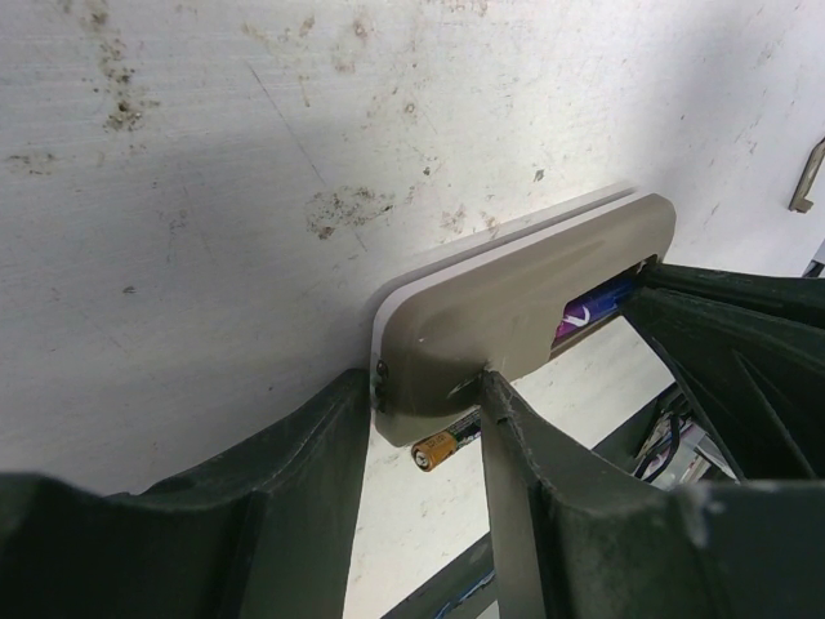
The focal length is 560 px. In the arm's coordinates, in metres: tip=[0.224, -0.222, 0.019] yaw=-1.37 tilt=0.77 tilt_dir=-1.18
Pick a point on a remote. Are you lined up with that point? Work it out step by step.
Remote: at (531, 297)
Where the gripper would land if lowered vertically: (423, 379)
Offset right in the picture ~ 0.034 m
Offset up in the picture ~ 0.013 m
Picture right, in the arm's axes = (cos(yaw), sin(yaw)) = (cos(-1.37), sin(-1.37)) = (0.199, -0.980)
Picture up, in the arm's axes = (-sin(yaw), cos(yaw)) = (0.980, 0.199)
Move = offset right * picture right + offset up * picture up = 0.034 * (0.199, -0.980) + 0.013 * (0.980, 0.199) = (0.020, -0.031) m
Goal = tip + move = (0.224, -0.222) + (0.020, -0.031) = (0.244, -0.253) m
Distance to move = sqrt(0.020**2 + (-0.031)**2) = 0.037 m
Lined up (within 0.02 m)? 0.037 >= 0.02, so no
